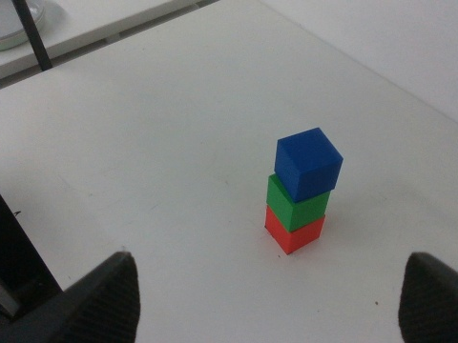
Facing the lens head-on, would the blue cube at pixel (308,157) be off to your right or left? left
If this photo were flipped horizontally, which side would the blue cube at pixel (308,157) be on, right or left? left
